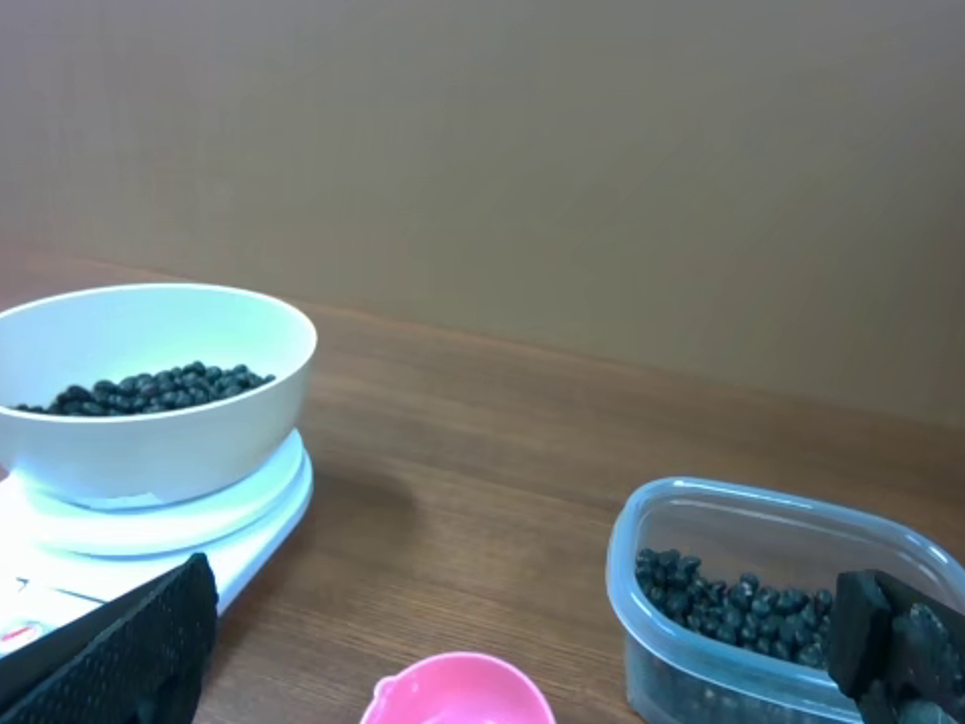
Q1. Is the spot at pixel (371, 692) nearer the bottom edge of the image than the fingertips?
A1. Yes.

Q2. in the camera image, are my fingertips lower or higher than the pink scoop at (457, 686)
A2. Higher.

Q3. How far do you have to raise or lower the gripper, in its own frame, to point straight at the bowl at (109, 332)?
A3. Down 0.076 m.

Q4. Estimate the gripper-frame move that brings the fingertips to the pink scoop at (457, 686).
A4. Left 0.031 m, down 0.149 m and forward 0.105 m.

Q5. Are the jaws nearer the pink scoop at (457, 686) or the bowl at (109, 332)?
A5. The pink scoop.

